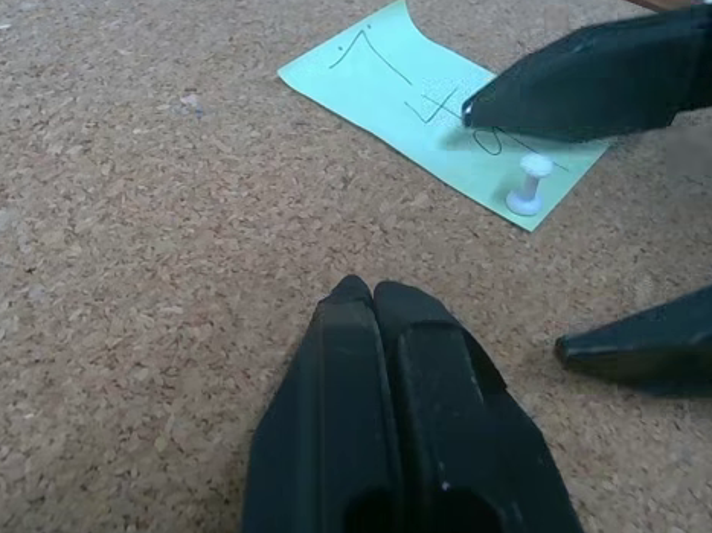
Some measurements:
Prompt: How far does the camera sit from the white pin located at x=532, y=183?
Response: 0.128 meters

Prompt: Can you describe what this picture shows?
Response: Black gripper jaws point across a speckled brown cork surface, where a pale green paper with handwriting is held by a white push pin.

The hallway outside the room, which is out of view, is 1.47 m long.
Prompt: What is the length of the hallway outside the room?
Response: The hallway is 1.47 m long.

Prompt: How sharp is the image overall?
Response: The image is somewhat soft and grainy, with little fine detail.

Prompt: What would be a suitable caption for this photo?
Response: Dark gripper fingers reach over a cork surface with a pinned note.

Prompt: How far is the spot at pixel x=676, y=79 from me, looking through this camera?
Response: 0.144 meters

